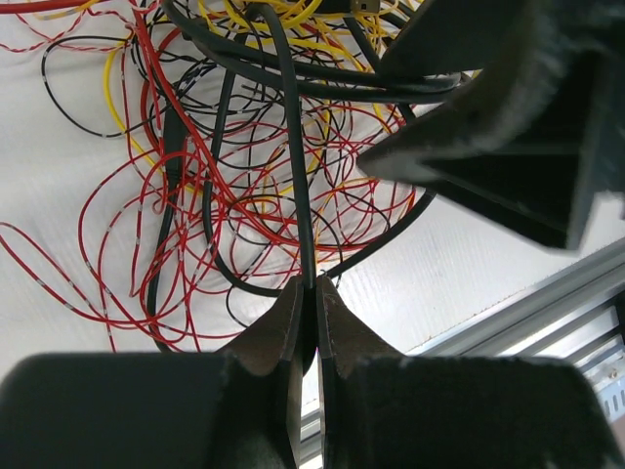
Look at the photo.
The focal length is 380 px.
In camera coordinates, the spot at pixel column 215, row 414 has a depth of 0.034 m.
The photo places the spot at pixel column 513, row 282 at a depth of 0.314 m.
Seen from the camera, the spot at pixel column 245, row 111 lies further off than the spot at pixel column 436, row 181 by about 0.125 m.
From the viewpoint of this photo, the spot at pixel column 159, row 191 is 0.236 m away.
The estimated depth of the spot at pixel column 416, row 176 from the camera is 0.121 m.
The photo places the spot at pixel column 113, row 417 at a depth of 0.031 m.
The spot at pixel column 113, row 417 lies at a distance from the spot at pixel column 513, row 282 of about 0.343 m.
